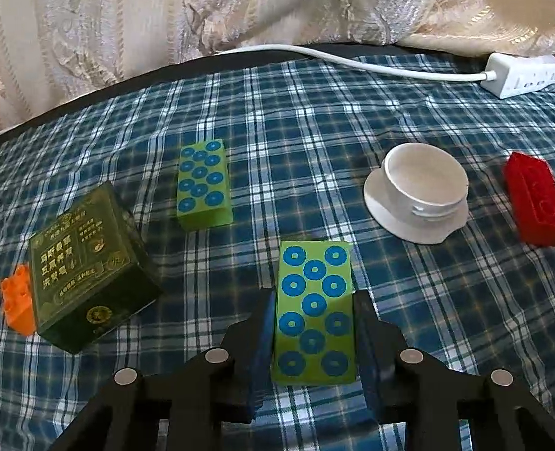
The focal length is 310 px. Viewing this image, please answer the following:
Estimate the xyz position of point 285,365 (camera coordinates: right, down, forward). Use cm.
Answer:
(0.2, 5.0, 10.2)

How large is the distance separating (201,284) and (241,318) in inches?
1.08

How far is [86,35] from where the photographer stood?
0.798 feet

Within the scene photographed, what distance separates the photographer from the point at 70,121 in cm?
26.9

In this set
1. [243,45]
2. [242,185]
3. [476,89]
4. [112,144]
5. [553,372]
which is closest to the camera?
[553,372]

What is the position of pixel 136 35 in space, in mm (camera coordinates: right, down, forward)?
(-162, -204, 263)

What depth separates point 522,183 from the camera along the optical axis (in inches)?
5.58

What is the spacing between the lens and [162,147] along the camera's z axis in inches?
8.38

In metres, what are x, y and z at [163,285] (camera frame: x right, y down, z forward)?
(-0.059, 0.030, 0.147)

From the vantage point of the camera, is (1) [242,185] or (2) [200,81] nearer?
(1) [242,185]

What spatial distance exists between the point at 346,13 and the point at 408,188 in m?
0.221

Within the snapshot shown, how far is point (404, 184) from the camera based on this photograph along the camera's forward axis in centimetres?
14.6

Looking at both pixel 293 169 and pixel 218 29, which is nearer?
pixel 293 169

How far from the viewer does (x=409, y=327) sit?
0.124m

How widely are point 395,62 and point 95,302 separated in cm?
33.7

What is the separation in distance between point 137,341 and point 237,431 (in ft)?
0.207

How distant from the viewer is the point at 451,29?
251mm

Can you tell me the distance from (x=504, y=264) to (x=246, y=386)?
14.9cm

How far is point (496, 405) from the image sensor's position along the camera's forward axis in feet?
0.158

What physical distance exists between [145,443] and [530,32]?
1.345 feet

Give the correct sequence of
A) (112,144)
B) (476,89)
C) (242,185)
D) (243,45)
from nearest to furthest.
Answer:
(242,185), (112,144), (476,89), (243,45)

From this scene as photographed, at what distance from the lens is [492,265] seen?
13.5cm

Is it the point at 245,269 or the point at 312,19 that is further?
the point at 312,19
